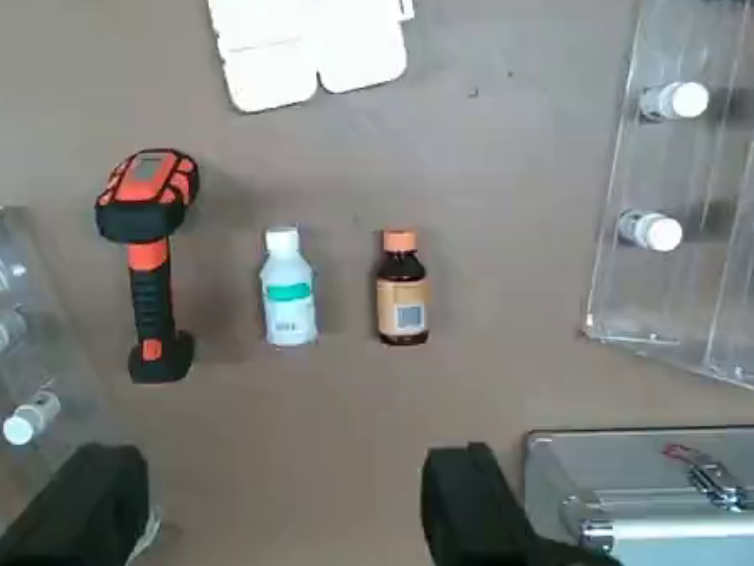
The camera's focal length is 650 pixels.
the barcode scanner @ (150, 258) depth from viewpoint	20.4 inches
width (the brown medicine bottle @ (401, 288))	1.8 inches
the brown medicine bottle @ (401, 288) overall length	3.9 inches
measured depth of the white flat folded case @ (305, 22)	21.3 inches
